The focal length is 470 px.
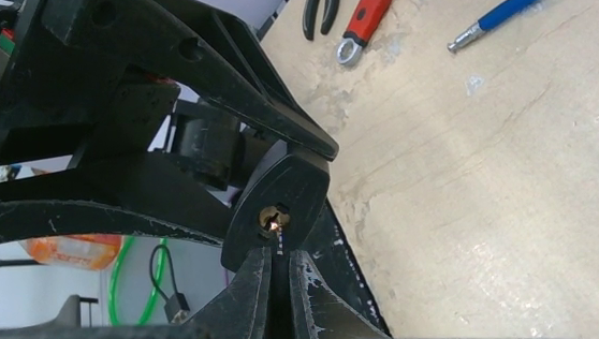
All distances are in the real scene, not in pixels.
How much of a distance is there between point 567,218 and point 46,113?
12.04 inches

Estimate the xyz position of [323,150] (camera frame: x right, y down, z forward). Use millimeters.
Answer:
(10, -8, 196)

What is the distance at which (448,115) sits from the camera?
0.400 meters

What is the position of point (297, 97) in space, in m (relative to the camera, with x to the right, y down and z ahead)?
(-0.002, -0.089, 0.577)

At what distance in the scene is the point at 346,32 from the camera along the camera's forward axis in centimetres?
51.1

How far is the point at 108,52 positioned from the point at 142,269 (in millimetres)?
688

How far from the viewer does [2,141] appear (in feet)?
0.519

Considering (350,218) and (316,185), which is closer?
(316,185)

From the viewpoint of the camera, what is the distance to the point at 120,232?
187 mm

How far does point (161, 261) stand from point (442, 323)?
1.586 feet

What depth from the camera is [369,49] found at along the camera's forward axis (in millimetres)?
497

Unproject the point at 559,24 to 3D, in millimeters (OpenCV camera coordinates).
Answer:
(190, -106, 345)

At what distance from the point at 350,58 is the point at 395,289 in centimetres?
24.7

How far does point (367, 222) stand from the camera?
17.27 inches

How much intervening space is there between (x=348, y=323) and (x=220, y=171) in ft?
1.269

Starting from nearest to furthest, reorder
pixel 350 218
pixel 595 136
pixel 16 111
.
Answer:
pixel 16 111 → pixel 595 136 → pixel 350 218

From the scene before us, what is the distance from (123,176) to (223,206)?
0.050 meters

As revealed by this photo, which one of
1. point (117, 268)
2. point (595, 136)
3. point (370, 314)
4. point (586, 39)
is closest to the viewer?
point (595, 136)

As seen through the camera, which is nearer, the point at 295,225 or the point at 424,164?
the point at 295,225

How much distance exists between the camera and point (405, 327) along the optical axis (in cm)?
37.7

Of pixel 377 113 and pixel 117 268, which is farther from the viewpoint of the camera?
pixel 117 268

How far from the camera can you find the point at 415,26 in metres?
0.454

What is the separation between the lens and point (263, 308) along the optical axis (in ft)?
0.298
